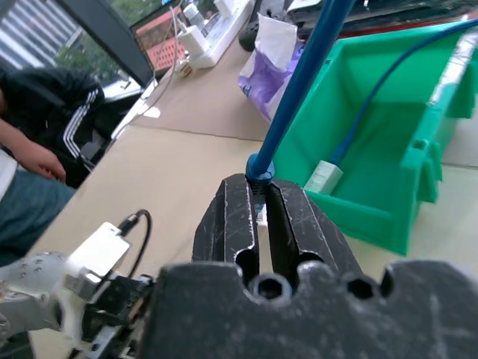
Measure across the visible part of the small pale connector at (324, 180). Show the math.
Real span ≈ 2.4 cm
Edges: (313, 173), (335, 187)
Apparent span = √((335 − 313)² + (187 − 173)²) = 26 px
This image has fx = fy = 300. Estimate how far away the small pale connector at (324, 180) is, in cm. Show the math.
Distance = focal length × real span / apparent span = 300 × 2.4 / 26 = 27.7 cm
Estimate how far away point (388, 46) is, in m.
0.245
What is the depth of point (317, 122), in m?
0.269
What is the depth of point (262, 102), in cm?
37.2
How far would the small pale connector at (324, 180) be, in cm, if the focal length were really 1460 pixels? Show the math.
Distance = focal length × real span / apparent span = 1460 × 2.4 / 26 = 134.8 cm
